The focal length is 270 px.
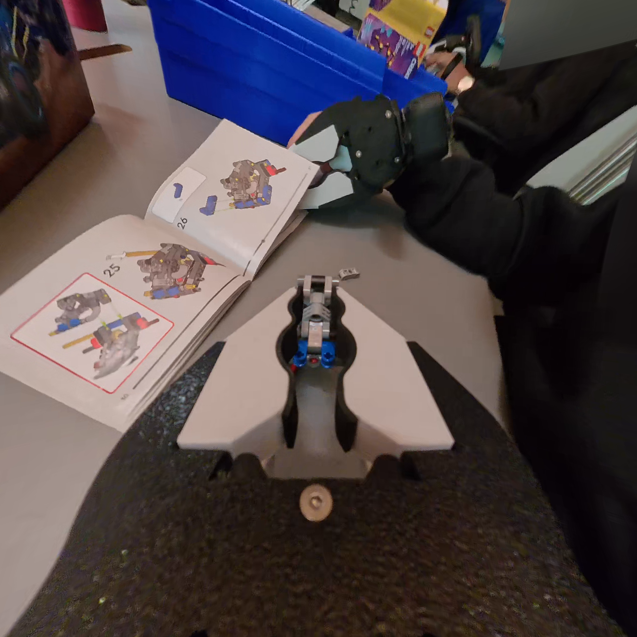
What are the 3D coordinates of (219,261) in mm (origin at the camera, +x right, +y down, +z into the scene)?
(-83, -48, 224)

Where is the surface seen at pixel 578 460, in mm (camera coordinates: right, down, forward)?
(178, 97, 183)

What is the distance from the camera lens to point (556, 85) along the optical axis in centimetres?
73.9

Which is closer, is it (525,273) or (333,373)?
(333,373)

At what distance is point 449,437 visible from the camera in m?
0.065

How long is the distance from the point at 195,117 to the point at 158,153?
0.105 meters

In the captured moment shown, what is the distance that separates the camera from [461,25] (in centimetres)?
154.6

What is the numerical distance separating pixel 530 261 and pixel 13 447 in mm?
474

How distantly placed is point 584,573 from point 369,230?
0.335 m

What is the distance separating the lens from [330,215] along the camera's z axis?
325 mm

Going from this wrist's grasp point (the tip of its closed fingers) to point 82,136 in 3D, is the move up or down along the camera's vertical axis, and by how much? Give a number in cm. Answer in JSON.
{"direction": "up", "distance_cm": 16.1}

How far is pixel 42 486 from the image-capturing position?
0.412 feet

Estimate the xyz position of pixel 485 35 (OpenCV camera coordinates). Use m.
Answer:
(0.943, -1.601, 1.511)

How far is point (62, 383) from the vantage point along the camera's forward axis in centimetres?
14.8

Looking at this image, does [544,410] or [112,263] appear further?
[544,410]

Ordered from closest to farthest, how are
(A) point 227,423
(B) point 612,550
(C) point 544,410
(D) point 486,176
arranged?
(A) point 227,423, (B) point 612,550, (C) point 544,410, (D) point 486,176

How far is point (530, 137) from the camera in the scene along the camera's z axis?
0.797 m

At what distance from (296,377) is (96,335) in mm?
128

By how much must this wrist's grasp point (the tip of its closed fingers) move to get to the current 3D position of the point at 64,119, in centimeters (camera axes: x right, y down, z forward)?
(-22.2, -15.9, 8.1)

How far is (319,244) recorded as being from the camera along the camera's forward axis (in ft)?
0.950

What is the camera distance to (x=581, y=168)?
9.617 ft

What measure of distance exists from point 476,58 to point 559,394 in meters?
1.114

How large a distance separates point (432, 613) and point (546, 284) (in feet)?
1.271

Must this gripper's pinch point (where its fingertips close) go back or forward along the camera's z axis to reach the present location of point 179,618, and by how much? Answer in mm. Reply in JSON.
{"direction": "back", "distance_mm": 115}

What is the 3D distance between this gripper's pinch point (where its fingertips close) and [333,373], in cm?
8.2

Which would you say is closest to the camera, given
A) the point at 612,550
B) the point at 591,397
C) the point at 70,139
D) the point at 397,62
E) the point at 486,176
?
the point at 612,550

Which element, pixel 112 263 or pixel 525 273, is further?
pixel 525 273
